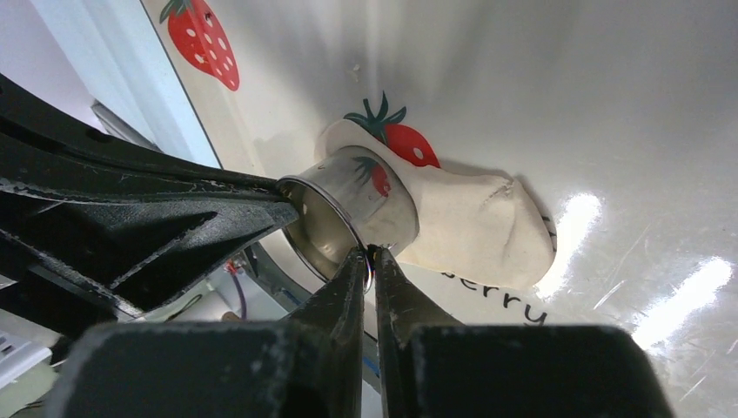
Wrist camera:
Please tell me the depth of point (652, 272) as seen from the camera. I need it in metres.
About 0.106 metres from the camera.
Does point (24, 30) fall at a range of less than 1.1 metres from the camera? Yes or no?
Yes
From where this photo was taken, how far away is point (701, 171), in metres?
0.084 metres from the camera.
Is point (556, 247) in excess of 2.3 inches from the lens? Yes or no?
Yes
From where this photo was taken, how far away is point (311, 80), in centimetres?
16.1 centimetres, roughly.
